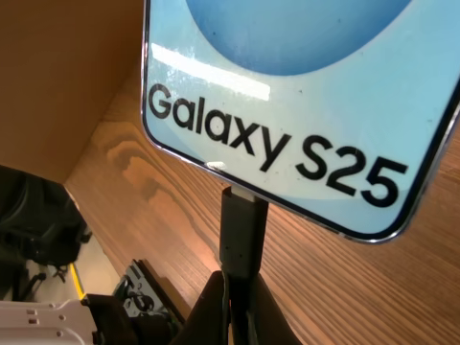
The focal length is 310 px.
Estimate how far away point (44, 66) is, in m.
0.665
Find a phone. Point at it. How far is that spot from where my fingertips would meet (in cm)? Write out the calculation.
Where the fingertips would meet: at (236, 285), depth: about 9.5 cm
Phone: at (305, 92), depth: about 5.9 cm
Forward = object depth - fingertip depth = 5.9 - 9.5 = -3.6 cm
Right of the fingertips: about 1.3 cm
Down from the fingertips: about -5.0 cm
Total distance = sqrt(forward^2 + right^2 + down^2) = sqrt((-3.6)^2 + 1.3^2 + (-5.0)^2) = 6.3 cm
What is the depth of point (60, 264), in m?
2.163
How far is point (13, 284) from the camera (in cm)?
262.4
